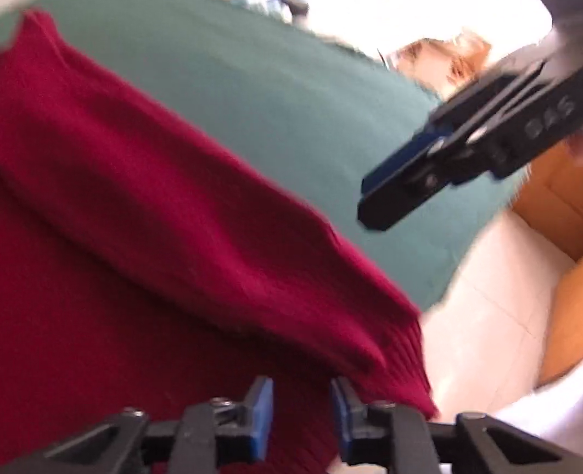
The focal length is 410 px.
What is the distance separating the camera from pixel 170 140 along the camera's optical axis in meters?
0.230

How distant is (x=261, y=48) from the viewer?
1.364ft

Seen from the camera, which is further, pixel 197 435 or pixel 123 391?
pixel 123 391

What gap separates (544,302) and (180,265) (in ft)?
4.926

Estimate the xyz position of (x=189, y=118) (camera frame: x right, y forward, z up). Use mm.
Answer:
(-83, 321, 98)

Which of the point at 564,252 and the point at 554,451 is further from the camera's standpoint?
the point at 564,252

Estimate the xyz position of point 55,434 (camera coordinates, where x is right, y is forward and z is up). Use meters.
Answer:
(-0.116, 0.159, -0.091)

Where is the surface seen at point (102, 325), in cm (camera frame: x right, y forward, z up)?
(-9.9, 19.5, -4.4)

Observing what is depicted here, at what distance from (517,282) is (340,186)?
132.4 cm

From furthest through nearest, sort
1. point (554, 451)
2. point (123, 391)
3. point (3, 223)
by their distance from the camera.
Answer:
point (3, 223)
point (123, 391)
point (554, 451)

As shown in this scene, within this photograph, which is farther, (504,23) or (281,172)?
(504,23)

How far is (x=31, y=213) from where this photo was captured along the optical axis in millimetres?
228

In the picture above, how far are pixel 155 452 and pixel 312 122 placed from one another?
29.6cm

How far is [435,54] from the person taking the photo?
6.401 feet

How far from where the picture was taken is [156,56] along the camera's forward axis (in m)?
0.384

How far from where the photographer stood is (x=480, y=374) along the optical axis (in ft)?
3.592

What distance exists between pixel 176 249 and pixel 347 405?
12.0 cm

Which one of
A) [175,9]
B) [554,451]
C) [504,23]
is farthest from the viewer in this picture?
[504,23]

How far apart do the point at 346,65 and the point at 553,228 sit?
1473mm

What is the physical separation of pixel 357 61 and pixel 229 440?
1.395 feet

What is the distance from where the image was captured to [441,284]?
254 mm

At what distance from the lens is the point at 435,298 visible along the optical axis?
9.75 inches

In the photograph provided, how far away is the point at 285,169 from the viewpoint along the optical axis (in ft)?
0.976
